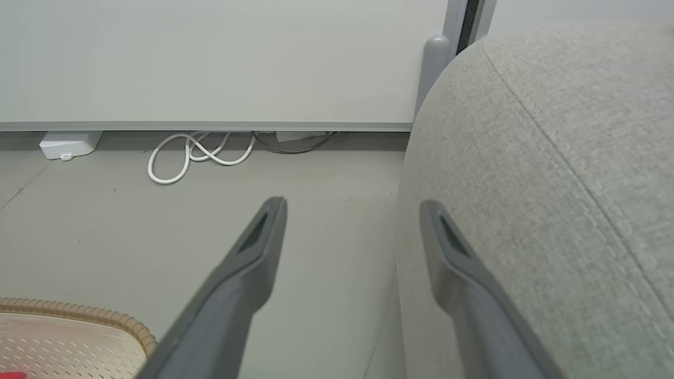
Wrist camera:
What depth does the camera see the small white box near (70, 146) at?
69.0 cm
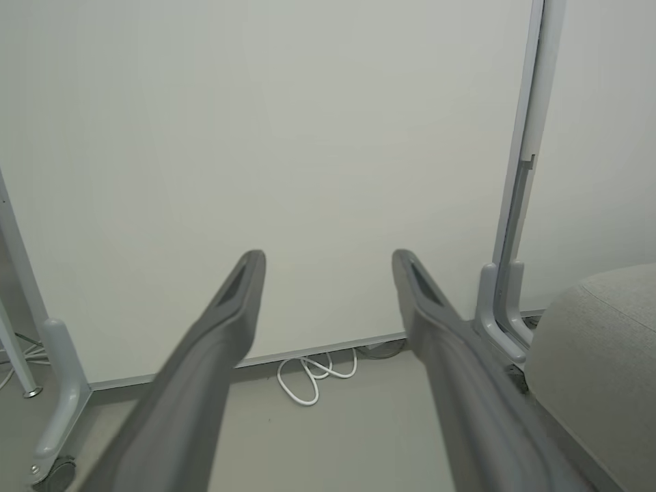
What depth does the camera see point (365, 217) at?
69.5 cm
